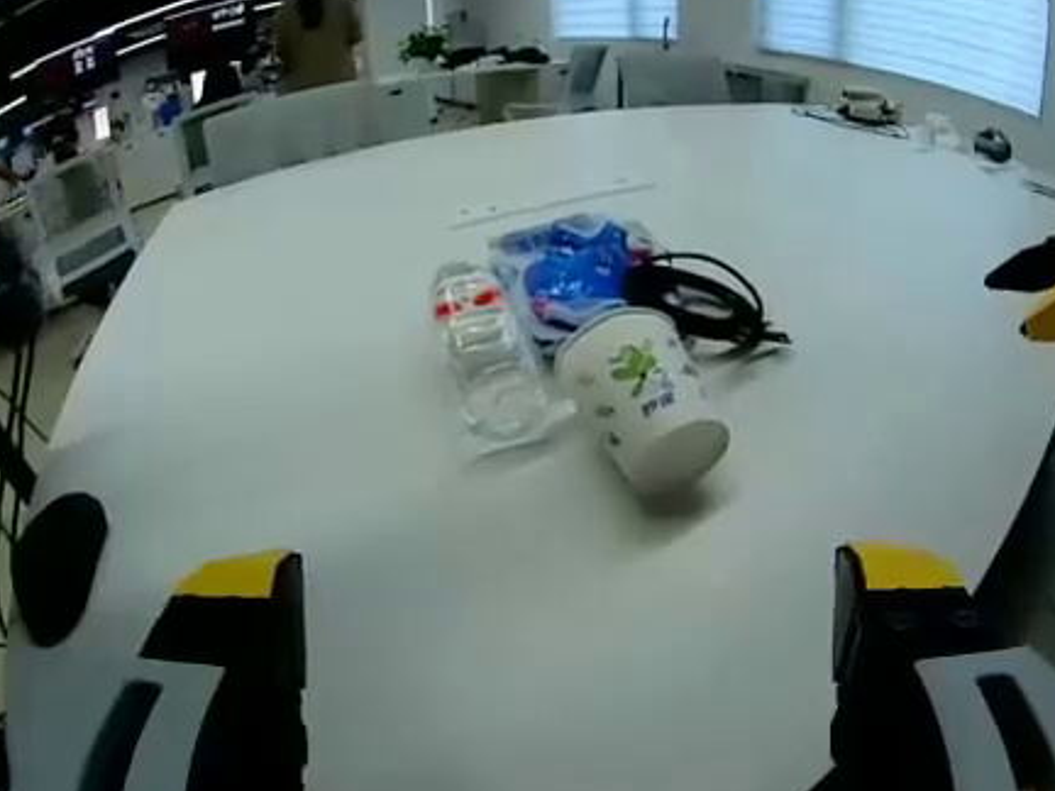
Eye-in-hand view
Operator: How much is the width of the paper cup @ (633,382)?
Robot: 2.3 inches
